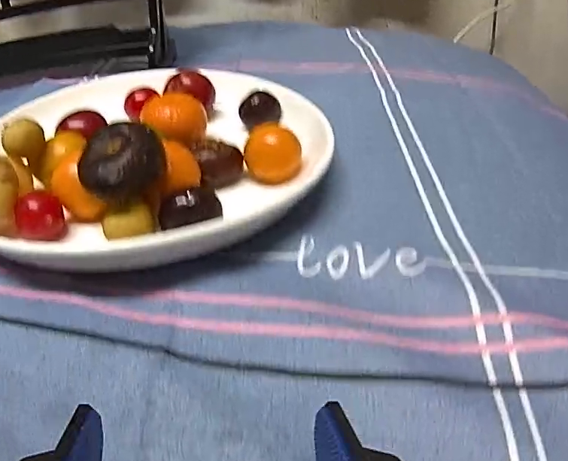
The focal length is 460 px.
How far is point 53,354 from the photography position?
0.177 m

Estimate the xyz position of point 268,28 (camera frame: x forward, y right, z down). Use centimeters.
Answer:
(57.9, -1.3, -27.1)

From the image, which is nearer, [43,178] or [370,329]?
[370,329]

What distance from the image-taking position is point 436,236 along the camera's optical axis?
9.85 inches

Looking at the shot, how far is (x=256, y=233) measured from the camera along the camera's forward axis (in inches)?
9.69

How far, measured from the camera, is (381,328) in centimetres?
19.7

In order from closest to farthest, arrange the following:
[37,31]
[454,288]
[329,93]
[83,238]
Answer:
[454,288] < [83,238] < [329,93] < [37,31]

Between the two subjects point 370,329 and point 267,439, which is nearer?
point 267,439

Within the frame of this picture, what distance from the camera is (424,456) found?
0.151 meters

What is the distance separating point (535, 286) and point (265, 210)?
0.478 ft

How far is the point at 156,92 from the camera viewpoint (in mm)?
350

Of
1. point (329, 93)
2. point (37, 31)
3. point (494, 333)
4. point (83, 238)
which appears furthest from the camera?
point (37, 31)

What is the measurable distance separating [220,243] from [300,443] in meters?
0.098

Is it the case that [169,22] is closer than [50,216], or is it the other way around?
[50,216]

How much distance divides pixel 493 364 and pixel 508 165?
0.189 metres

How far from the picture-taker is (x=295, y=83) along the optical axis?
419mm

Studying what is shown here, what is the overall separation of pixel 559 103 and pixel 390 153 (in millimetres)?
1087

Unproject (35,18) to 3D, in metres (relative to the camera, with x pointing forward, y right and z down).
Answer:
(0.991, -0.611, -0.581)

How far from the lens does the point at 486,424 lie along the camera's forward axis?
160 mm

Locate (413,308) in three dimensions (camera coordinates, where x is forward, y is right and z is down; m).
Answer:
(0.206, 0.060, 0.034)

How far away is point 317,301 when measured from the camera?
0.209 metres

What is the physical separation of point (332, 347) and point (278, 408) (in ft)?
0.120

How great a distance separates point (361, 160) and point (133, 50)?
29.1 centimetres
